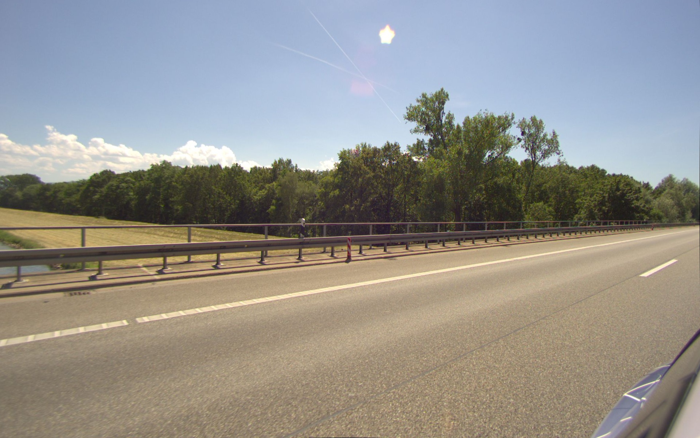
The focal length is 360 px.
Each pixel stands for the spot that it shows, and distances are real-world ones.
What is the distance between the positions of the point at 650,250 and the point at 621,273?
29.2ft

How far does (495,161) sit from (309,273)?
64.6 m

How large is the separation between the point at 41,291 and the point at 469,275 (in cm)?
898

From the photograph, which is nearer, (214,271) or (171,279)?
(171,279)

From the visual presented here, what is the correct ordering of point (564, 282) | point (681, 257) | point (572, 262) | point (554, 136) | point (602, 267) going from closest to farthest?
point (564, 282)
point (602, 267)
point (572, 262)
point (681, 257)
point (554, 136)

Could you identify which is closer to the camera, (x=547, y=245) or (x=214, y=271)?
(x=214, y=271)

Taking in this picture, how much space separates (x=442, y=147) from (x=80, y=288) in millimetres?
66912

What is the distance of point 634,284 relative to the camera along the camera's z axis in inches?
309

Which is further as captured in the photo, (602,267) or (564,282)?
(602,267)

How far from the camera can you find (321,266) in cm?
1048

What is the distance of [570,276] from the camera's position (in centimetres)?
895

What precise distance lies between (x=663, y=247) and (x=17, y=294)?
24204 mm

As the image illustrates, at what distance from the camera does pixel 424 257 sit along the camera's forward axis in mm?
12827

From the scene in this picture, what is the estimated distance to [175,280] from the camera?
26.2 ft

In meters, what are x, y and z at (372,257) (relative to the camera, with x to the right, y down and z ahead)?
(0.93, 1.40, 12.34)

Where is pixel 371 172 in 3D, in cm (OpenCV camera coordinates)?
(552, -847, 7579)

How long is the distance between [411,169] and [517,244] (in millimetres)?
61644

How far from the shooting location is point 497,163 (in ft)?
217

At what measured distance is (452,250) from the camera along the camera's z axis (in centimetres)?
1534

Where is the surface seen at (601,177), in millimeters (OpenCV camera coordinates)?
(56420, -7824, 79770)

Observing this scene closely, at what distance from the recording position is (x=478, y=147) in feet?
220

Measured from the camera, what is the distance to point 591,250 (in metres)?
16.0

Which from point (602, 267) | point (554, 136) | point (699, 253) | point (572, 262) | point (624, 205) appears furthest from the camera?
point (554, 136)
